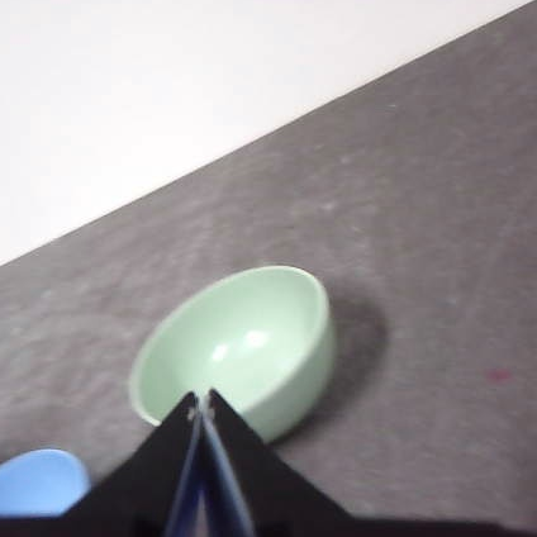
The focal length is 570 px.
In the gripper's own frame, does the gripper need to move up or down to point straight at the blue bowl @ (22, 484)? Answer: down
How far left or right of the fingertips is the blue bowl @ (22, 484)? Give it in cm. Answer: left by 11.8
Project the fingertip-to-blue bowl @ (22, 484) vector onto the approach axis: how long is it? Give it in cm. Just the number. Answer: 19.1
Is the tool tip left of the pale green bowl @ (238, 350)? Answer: Yes.
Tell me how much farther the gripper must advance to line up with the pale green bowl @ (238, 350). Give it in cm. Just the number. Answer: 25.3
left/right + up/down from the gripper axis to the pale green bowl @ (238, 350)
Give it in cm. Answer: right by 2.7, down by 11.3
